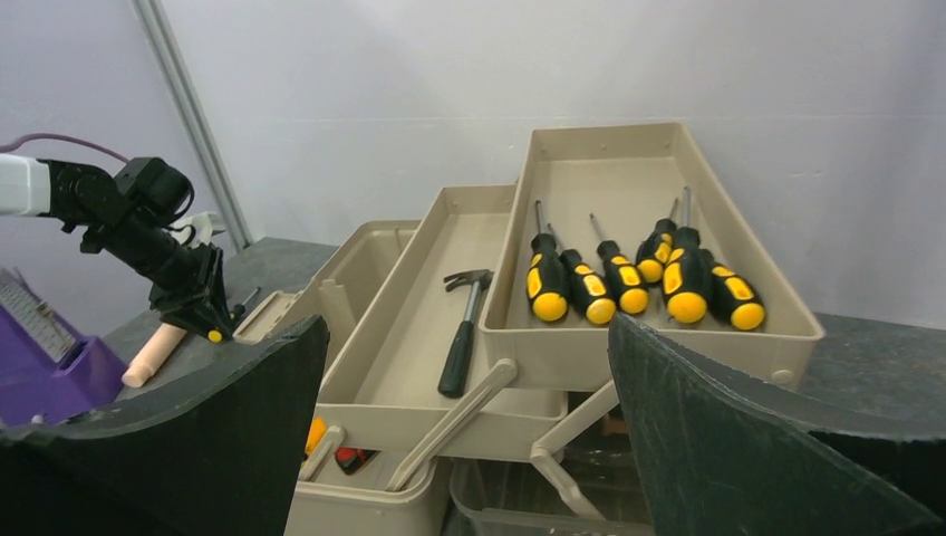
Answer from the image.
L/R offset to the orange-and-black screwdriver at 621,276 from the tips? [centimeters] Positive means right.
10.0
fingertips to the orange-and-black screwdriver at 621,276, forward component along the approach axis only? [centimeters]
11.5
